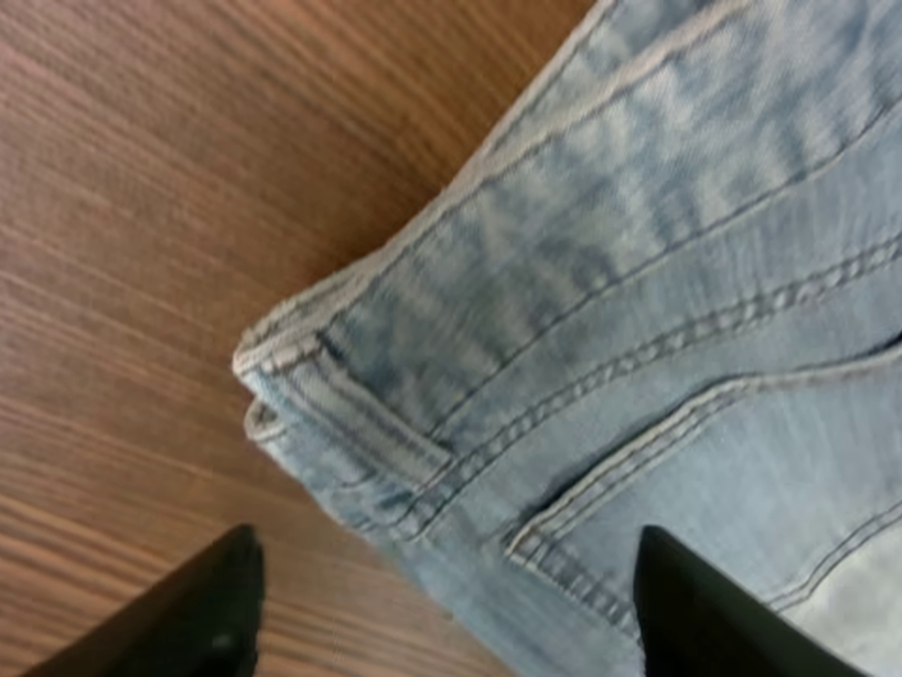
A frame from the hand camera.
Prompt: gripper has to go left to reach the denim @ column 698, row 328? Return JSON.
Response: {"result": false}

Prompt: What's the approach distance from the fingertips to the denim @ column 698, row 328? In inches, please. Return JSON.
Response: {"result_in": 2.2}

